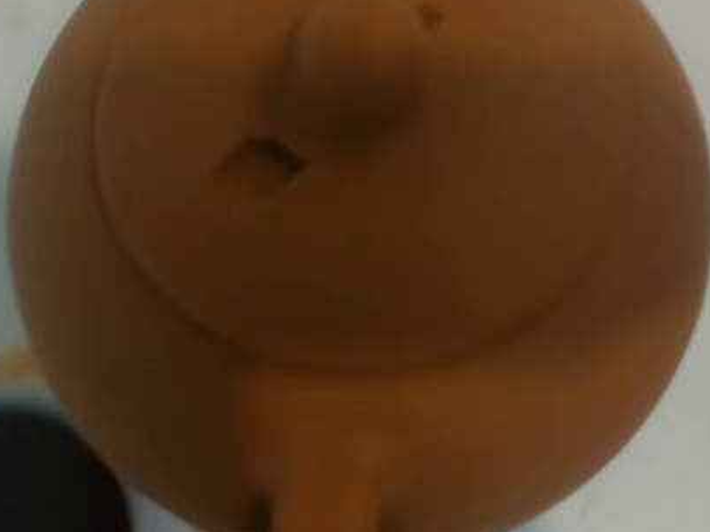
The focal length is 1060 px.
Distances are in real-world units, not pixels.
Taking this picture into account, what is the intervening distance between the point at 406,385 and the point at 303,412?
0.036 ft

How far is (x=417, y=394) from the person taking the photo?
0.363 feet

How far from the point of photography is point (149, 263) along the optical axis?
0.114m

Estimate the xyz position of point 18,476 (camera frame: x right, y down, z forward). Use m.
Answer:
(-0.060, 0.038, 0.187)

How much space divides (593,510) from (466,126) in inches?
5.06

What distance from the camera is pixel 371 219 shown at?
0.365 feet

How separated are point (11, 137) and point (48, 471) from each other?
9.0cm

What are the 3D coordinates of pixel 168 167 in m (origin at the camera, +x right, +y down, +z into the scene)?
(-0.020, -0.011, 0.115)

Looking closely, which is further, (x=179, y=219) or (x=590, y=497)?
(x=590, y=497)

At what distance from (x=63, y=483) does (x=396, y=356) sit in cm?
9.9

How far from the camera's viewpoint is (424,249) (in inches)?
4.38

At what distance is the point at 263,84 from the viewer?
115mm

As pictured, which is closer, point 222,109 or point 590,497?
point 222,109

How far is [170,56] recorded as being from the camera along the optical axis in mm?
119

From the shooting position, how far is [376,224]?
0.365 feet

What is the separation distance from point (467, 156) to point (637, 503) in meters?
0.129

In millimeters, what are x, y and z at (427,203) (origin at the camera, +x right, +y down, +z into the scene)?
(8, -6, 112)

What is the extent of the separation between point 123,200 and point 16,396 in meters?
0.090

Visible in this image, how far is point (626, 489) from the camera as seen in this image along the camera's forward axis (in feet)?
0.723

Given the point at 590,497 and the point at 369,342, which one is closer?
the point at 369,342

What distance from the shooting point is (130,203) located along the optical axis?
0.115 meters
